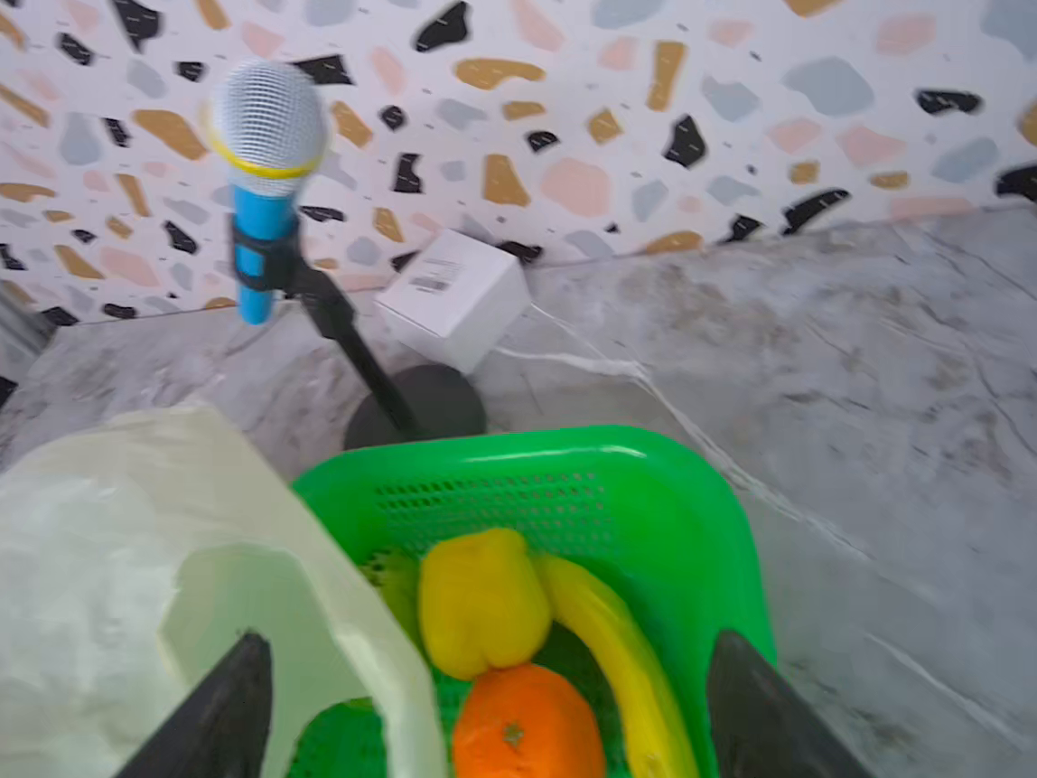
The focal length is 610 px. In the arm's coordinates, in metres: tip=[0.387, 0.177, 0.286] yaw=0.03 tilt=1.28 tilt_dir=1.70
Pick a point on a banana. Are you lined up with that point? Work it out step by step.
Banana: at (589, 609)
Spot straight below the gripper: below the picture
Offset right in the picture ≈ -0.017 m
Offset up in the picture ≈ 0.097 m
Picture right, in the arm's axes = (cos(yaw), sin(yaw)) = (cos(0.03), sin(0.03)) = (1.000, 0.030)
Picture up, in the arm's axes = (-sin(yaw), cos(yaw)) = (-0.030, 1.000)
Move = offset right × picture right + offset up × picture up = -0.017 × (1.000, 0.030) + 0.097 × (-0.030, 1.000) = (-0.020, 0.096) m
Target = tip + move = (0.387, 0.177) + (-0.020, 0.096) = (0.367, 0.273) m
Distance to move = √((-0.020)² + 0.096²) = 0.098 m
Lined up (within 0.02 m)? 0.098 ≥ 0.02, so no
